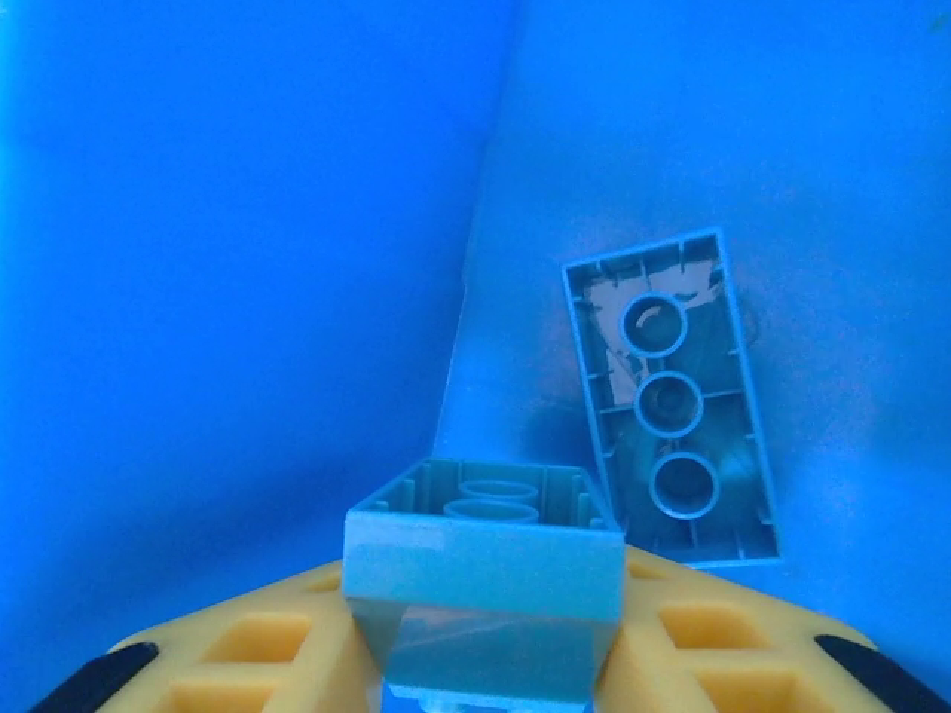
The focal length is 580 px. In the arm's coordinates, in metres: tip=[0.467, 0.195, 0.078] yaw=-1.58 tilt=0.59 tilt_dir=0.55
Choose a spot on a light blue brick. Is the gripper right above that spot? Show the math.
Light blue brick: at (483, 565)
Where the gripper would land: (484, 576)
Error right in the picture ≈ 0.010 m
Error up in the picture ≈ 0.011 m
Picture right, in the arm's axes = (cos(yaw), sin(yaw)) = (cos(-1.58), sin(-1.58)) = (-0.009, -1.000)
Picture up, in the arm's axes = (-sin(yaw), cos(yaw)) = (1.000, -0.009)
Move = error right * picture right + error up * picture up = 0.010 * (-0.009, -1.000) + 0.011 * (1.000, -0.009) = (0.011, -0.010) m
Target = tip + move = (0.467, 0.195) + (0.011, -0.010) = (0.478, 0.185) m
Distance to move = sqrt(0.011^2 + (-0.010)^2) = 0.015 m
Lined up (within 0.02 m)? 0.015 < 0.02, so yes
